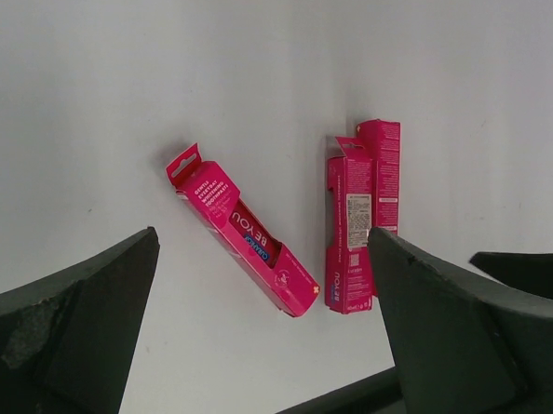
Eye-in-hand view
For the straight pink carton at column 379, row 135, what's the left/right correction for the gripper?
12 cm right.

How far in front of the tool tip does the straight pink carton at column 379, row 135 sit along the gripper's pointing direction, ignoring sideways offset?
21 cm.

